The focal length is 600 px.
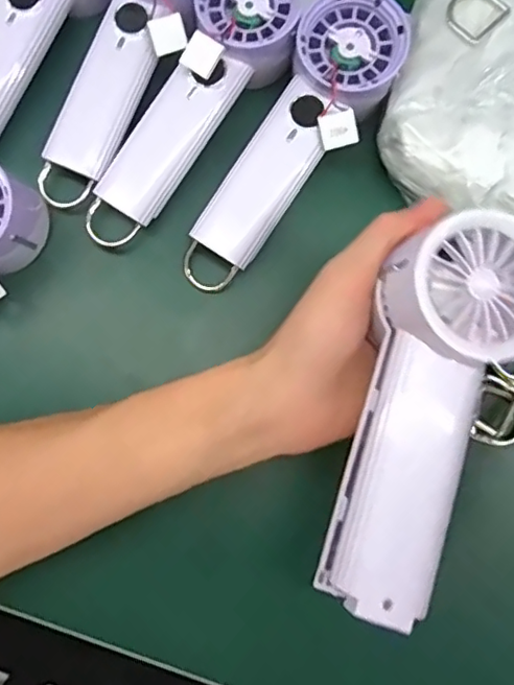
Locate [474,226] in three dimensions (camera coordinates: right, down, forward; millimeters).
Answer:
(91, -49, 256)

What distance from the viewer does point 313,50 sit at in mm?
339

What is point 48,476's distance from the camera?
0.29 metres

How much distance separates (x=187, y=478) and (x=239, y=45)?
243 mm

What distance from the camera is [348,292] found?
281mm

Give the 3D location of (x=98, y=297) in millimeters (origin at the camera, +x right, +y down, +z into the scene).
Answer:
(-103, -30, 382)

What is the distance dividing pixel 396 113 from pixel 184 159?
0.13 m

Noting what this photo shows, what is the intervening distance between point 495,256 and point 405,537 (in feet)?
0.40

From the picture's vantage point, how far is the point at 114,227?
367mm

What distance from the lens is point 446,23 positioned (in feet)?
1.18

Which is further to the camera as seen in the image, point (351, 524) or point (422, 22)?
point (422, 22)

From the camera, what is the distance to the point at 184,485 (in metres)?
0.30

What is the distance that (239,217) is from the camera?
0.35m

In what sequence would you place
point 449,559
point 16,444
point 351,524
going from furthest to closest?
point 449,559
point 16,444
point 351,524

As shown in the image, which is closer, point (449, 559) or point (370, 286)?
point (370, 286)

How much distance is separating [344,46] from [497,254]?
167mm

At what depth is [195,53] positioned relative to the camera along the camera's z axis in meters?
0.33

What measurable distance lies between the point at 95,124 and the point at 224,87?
8.2cm

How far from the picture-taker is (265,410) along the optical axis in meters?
0.29

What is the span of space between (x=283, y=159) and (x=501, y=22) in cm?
15.8

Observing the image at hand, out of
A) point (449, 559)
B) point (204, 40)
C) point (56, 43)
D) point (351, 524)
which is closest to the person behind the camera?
point (351, 524)

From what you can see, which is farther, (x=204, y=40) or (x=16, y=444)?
(x=204, y=40)

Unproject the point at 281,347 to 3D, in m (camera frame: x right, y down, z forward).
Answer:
(0.011, 0.002, 0.287)
